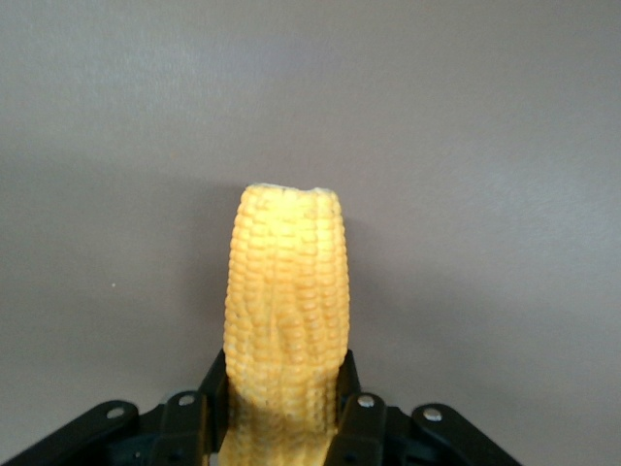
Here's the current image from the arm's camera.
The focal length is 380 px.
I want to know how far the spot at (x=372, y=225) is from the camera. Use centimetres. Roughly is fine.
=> 18
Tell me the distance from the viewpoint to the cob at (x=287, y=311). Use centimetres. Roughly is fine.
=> 13
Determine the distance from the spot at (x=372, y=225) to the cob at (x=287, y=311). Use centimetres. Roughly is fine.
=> 7
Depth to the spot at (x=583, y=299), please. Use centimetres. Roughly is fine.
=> 20
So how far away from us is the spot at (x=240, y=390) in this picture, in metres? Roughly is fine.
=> 0.13
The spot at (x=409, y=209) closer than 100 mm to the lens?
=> nope
